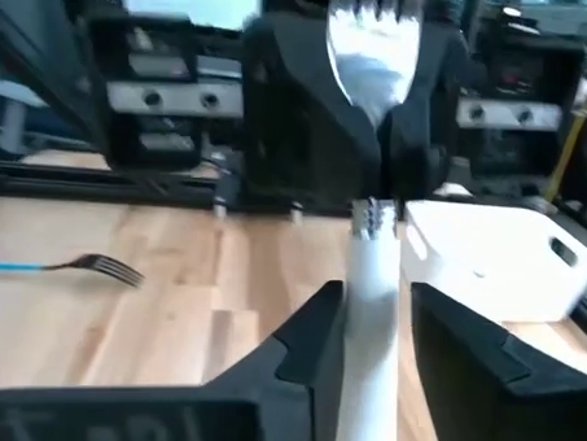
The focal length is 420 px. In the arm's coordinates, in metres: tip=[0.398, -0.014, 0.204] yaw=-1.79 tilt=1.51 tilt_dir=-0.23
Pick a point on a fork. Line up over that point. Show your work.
Fork: pixel (95, 262)
Spot straight below the gripper: (383, 297)
Error right in the image ~ -0.236 m
Error up in the image ~ 0.275 m
Image right, in the arm's axes = (cos(yaw), sin(yaw)) = (cos(-1.79), sin(-1.79)) = (-0.217, -0.976)
Image up, in the arm's axes = (-sin(yaw), cos(yaw)) = (0.976, -0.217)
Move = error right * image right + error up * image up = -0.236 * (-0.217, -0.976) + 0.275 * (0.976, -0.217) = (0.320, 0.171) m
Goal = tip + move = (0.398, -0.014) + (0.320, 0.171) = (0.718, 0.157) m
Distance to move = sqrt(0.320**2 + 0.171**2) = 0.363 m
Lined up before moving (within 0.02 m)? 0.363 >= 0.02, so no
